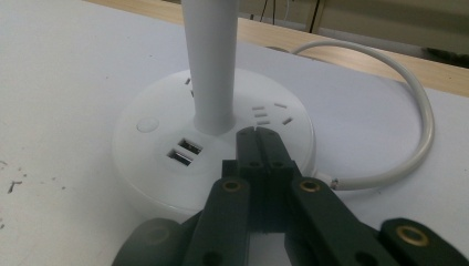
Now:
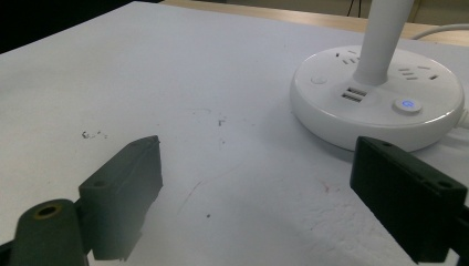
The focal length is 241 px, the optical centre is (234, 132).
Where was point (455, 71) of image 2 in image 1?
[324, 98]
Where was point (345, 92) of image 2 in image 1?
[175, 148]
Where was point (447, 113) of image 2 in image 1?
hidden
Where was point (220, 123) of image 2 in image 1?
[12, 187]
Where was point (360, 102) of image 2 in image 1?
[188, 166]
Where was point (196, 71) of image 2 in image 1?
[14, 92]
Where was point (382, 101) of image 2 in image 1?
[216, 163]
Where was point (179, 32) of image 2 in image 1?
[16, 26]
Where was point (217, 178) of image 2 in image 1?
out of view
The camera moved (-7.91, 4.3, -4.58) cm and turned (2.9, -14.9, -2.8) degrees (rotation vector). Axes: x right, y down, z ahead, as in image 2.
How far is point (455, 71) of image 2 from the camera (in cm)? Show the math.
Same point in image 1: (324, 98)
Lens distortion: small
Without the rotation = (324, 98) rotated by (-2.9, 14.9, 2.8) degrees = (406, 113)
Disparity in x = 406 - 455 = -49 px
Pixels from centre = 406 - 234 = 172 px
Depth = (focal length · move right - pixels from centre · move ahead) / disparity = (241 · (-7.91) - 172 · (-4.58)) / (-49) = (-1906.31 - (-787.76)) / (-49) = -1118.55 / (-49) = 22.8 cm
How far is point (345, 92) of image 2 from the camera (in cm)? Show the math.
Same point in image 1: (175, 148)
Lens distortion: small
Without the rotation = (175, 148) rotated by (-2.9, 14.9, 2.8) degrees = (238, 158)
Disparity in x = 238 - 345 = -107 px
Pixels from centre = 238 - 234 = 4 px
Depth = (focal length · move right - pixels from centre · move ahead) / disparity = (241 · (-7.91) - 4 · (-4.58)) / (-107) = (-1906.31 - (-18.32)) / (-107) = -1887.99 / (-107) = 17.6 cm
